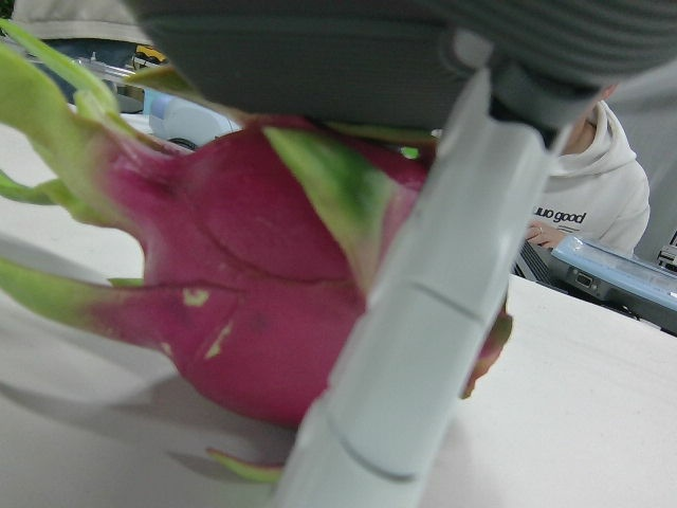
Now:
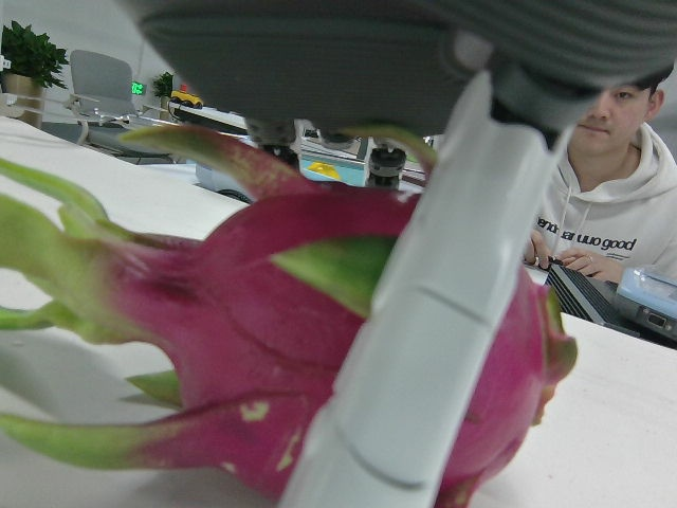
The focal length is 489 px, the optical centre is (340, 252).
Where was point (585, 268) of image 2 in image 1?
[534, 238]
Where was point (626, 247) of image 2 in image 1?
[576, 220]
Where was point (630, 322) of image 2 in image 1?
[561, 281]
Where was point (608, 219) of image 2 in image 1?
[561, 193]
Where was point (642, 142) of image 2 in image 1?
[598, 119]
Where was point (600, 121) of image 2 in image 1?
hidden
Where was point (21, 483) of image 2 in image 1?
out of view
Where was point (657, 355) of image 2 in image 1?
[574, 306]
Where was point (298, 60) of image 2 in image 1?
on the gripper
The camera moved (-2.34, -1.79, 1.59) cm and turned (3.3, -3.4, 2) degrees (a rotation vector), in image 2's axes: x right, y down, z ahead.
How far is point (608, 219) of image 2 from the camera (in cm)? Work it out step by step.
In image 1: (561, 193)
Lens distortion: small
With the camera's turn undone = (561, 193) rotated by (-3.3, 3.4, -2) degrees = (594, 212)
Parallax in x = 594 − 608 = -14 px
Pixels from centre = 594 − 340 = 254 px
Depth = (focal length × move right − pixels from centre × move ahead) ÷ parallax = (489 × (-2.34) − 254 × 1.59) ÷ (-14) = (-1144.26 − 403.86) ÷ (-14) = -1548.12 ÷ (-14) = 110.6 cm
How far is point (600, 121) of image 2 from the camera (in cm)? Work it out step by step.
In image 1: hidden, so can't triangulate
Depth by eye ≈ 102.6 cm
